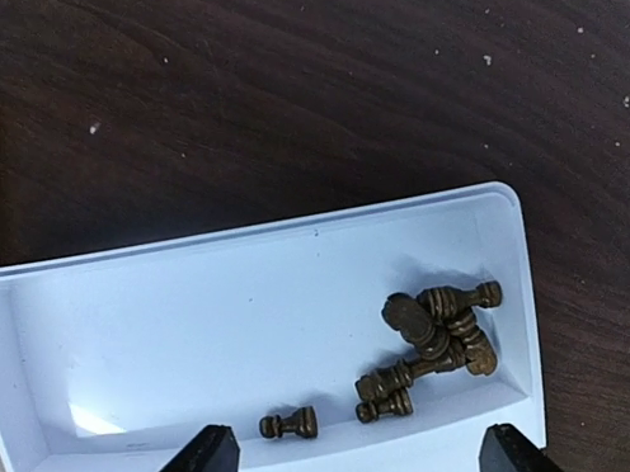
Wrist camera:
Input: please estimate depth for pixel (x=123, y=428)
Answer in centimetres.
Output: 19.8cm
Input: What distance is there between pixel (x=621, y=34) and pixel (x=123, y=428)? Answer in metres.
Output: 0.411m
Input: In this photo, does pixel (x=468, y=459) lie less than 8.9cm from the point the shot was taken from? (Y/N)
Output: N
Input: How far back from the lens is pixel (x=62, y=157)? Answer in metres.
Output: 0.204m
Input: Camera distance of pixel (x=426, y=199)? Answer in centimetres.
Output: 17.7cm
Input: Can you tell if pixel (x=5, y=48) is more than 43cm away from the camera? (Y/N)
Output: N
